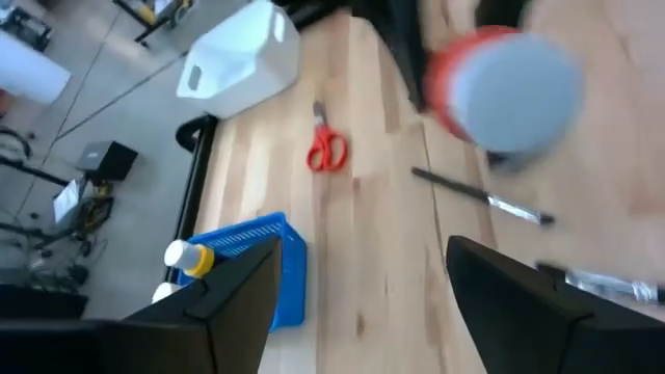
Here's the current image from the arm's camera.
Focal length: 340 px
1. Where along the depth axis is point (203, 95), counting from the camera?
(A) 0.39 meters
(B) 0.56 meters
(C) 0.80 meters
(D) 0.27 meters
B
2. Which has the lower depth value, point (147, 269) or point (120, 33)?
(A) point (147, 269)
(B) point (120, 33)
A
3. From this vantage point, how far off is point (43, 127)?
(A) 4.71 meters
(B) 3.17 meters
A
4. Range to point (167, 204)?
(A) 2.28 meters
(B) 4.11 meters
A
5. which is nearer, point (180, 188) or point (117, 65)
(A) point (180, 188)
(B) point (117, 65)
A
